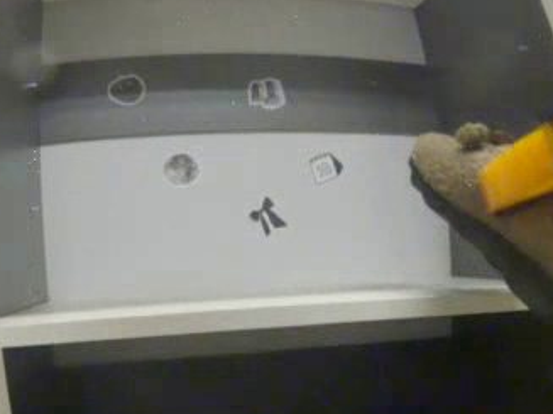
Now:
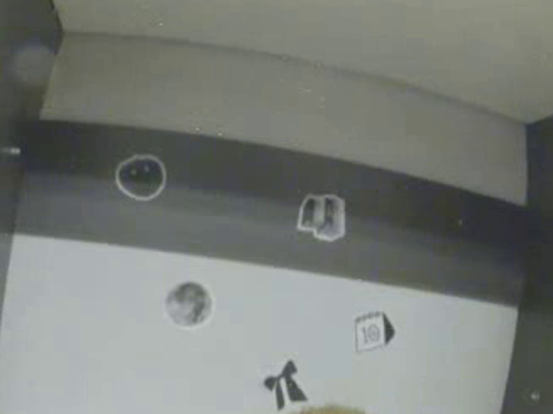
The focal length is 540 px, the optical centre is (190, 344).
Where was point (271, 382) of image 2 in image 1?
[255, 215]
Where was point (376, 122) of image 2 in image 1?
[291, 24]
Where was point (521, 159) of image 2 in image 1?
[414, 33]
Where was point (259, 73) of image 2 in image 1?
[195, 5]
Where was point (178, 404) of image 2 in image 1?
[190, 245]
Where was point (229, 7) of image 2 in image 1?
out of view
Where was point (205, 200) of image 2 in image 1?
[177, 96]
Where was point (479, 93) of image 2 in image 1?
out of view
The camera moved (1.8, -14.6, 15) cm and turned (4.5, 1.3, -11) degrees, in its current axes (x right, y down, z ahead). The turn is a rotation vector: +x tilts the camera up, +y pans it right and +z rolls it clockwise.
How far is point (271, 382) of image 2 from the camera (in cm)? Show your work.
In image 1: (255, 215)
Lens distortion: too large to triangulate
Depth ≈ 49.7 cm
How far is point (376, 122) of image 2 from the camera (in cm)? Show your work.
In image 1: (291, 24)
Lens distortion: too large to triangulate
Depth ≈ 47.7 cm
